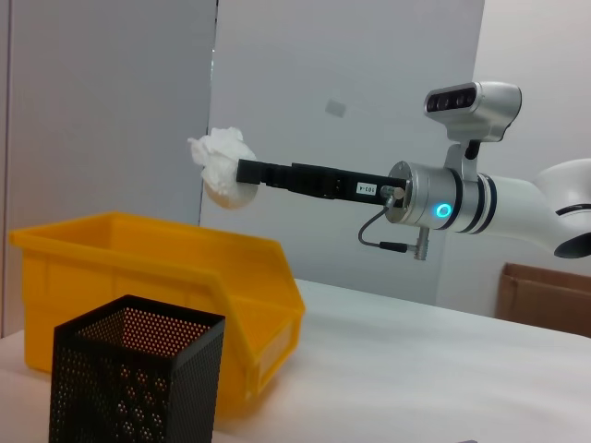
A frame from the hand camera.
### From the camera's point of view, is pixel <580, 326> or pixel <524, 401> farther away?
pixel <580, 326>

### How far is the brown cardboard box located at <545, 295> from me, looking through this camera?
250 centimeters

### Is it pixel <151, 68> or pixel <213, 361> that's farther from the camera?
pixel <151, 68>

